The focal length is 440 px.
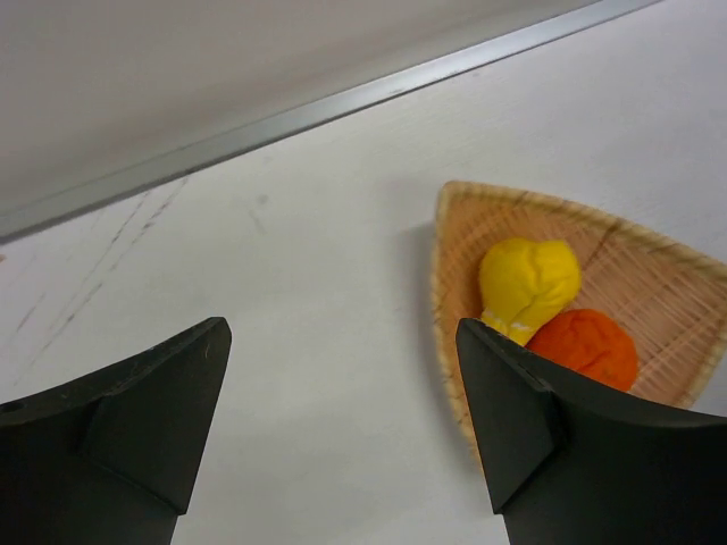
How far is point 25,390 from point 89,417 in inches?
14.29

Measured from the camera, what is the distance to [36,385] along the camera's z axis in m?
0.354

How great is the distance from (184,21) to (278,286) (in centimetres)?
19.0

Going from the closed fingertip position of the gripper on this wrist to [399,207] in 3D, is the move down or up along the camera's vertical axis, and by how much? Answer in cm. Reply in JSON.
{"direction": "up", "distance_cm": 7.5}

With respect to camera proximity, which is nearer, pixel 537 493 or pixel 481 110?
pixel 537 493

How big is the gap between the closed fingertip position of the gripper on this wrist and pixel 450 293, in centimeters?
18.2

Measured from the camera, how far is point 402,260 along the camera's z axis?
1.163ft

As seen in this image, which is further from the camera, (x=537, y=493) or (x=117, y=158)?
(x=117, y=158)

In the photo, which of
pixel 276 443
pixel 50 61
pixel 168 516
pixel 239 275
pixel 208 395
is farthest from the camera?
pixel 239 275

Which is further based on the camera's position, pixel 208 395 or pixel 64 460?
pixel 208 395

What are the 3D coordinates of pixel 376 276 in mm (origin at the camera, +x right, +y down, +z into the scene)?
(17, -2, 353)

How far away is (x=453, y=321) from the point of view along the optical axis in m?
0.316

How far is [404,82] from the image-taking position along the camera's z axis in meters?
0.383

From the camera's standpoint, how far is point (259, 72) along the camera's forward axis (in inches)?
12.86

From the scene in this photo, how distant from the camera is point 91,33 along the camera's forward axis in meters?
0.247

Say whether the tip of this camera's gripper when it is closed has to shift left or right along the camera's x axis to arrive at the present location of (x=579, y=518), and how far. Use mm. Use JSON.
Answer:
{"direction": "right", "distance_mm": 41}

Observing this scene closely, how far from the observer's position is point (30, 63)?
0.255 metres

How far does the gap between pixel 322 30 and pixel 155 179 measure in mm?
188

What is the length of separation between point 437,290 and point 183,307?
204 mm

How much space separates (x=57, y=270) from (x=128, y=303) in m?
0.072

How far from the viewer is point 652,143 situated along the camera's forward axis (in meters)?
0.360

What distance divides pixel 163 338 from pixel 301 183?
6.68 inches

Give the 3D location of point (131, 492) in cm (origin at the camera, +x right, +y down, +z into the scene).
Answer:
(-4.5, 4.3, 8.8)

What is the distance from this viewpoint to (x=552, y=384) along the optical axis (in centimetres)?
8.7

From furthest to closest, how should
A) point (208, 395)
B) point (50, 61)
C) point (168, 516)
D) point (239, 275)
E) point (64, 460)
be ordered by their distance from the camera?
point (239, 275) > point (50, 61) > point (208, 395) > point (168, 516) > point (64, 460)

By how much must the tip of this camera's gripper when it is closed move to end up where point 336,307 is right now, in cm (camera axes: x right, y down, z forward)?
(-1.0, 0.6, 20.1)

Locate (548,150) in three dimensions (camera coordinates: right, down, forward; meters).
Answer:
(0.160, -0.106, 0.365)
